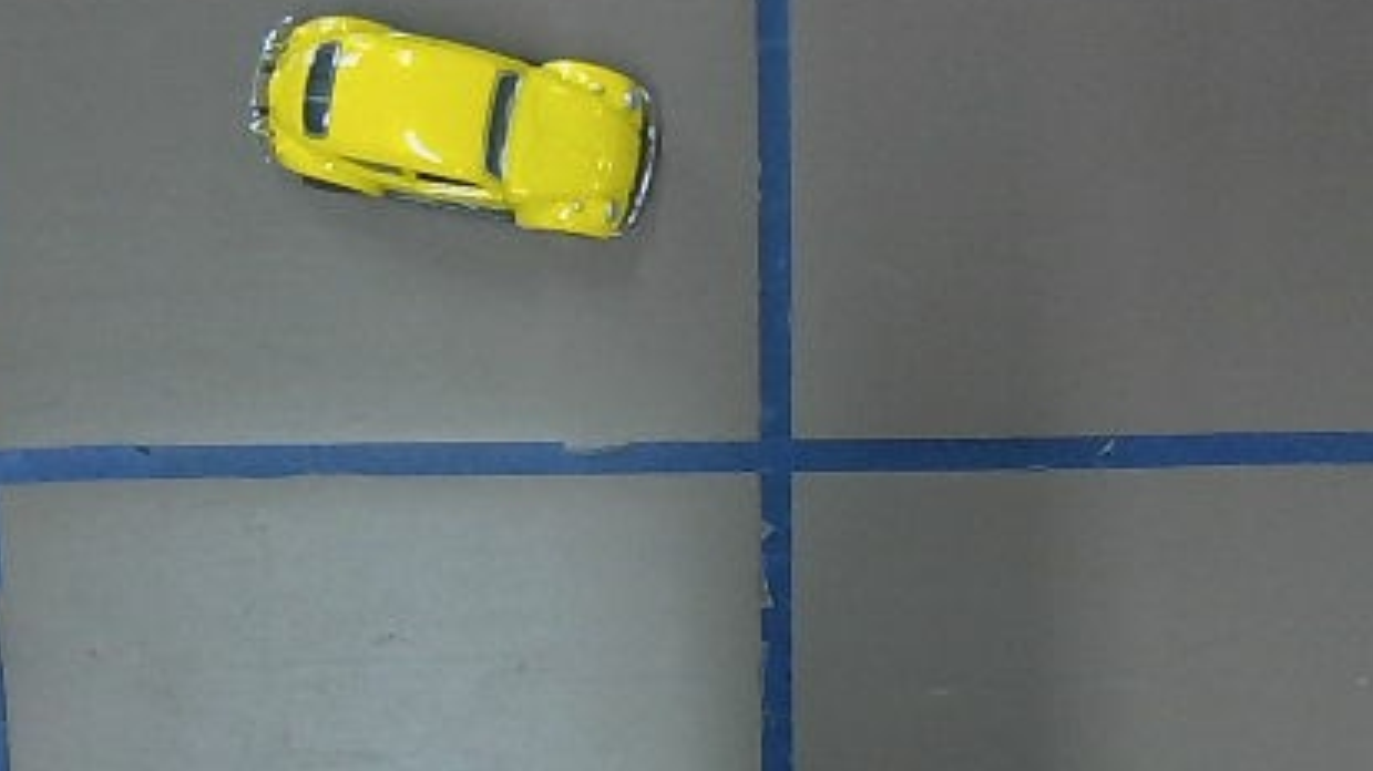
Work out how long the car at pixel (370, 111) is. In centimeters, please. Maybe 12.0cm.
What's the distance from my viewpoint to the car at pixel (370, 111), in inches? Maybe 17.1in.
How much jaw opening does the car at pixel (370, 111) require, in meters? 0.045m, roughly.
